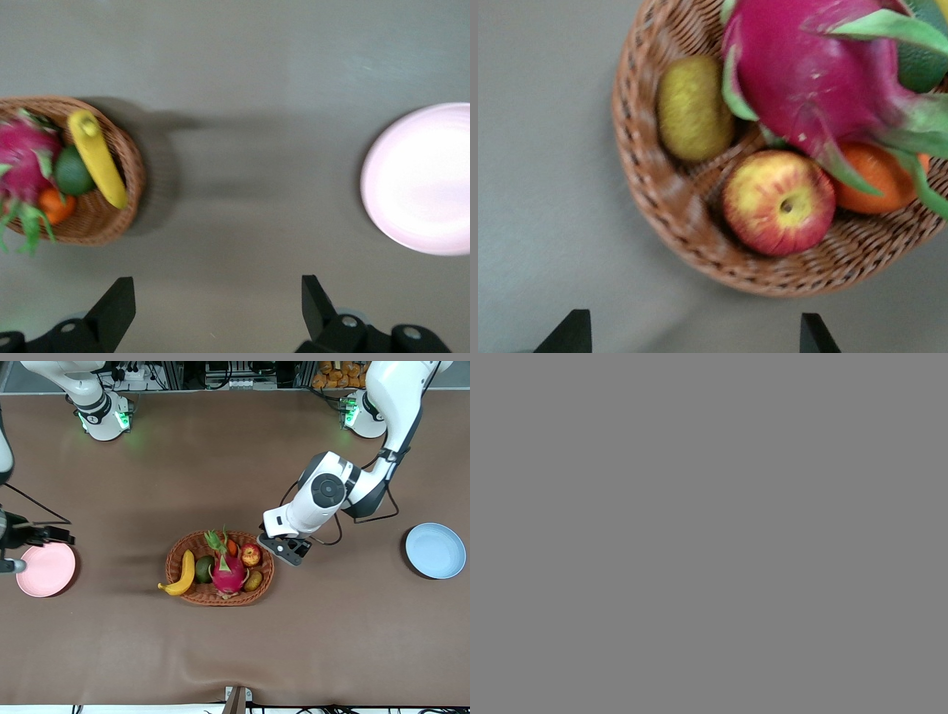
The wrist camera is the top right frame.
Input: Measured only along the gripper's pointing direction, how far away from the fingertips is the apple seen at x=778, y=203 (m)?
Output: Approx. 0.063m.
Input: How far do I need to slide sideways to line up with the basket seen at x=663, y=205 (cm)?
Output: Maybe 2.3cm to the left.
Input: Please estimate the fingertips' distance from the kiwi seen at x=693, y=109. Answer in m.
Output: About 0.129m from the kiwi seen at x=693, y=109.
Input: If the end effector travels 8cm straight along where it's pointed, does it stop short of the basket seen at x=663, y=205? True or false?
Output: False.
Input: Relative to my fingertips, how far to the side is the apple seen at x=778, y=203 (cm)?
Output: My estimate is 4.8cm to the right.
